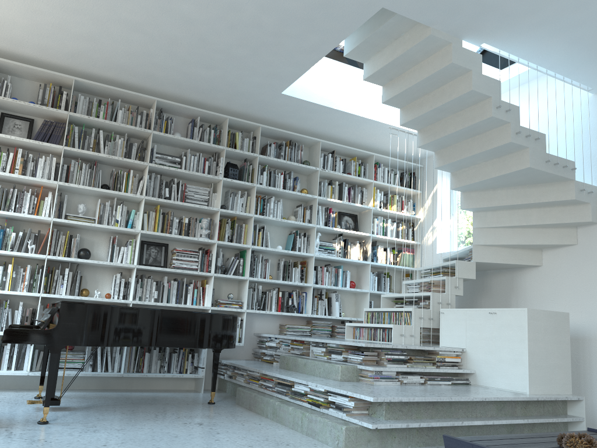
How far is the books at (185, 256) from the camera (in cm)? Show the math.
Endpoints: (171, 255), (198, 258)
Physical size: about 30.0 cm
Apparent size = sqrt((198 - 171)^2 + (258 - 255)^2) = 27 px
Focal length: about 520 px
Depth = focal length * physical size / apparent size = 520 * 30.0 / 27 = 577.8 cm
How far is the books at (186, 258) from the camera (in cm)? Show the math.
Endpoints: (172, 258), (198, 259)
Physical size: about 29.6 cm
Apparent size = sqrt((198 - 172)^2 + (259 - 258)^2) = 26 px
Depth = focal length * physical size / apparent size = 520 * 29.6 / 26 = 592.0 cm
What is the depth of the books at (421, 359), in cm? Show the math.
Endpoints: (408, 359), (433, 359)
Physical size: about 22.5 cm
Apparent size = 433 - 408 = 25 px
Depth = focal length * physical size / apparent size = 520 * 22.5 / 25 = 468.0 cm
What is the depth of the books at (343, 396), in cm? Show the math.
Endpoints: (328, 395), (363, 400)
Physical size: about 24.9 cm
Apparent size = sqrt((363 - 328)^2 + (400 - 395)^2) = 35 px
Depth = focal length * physical size / apparent size = 520 * 24.9 / 35 = 369.9 cm
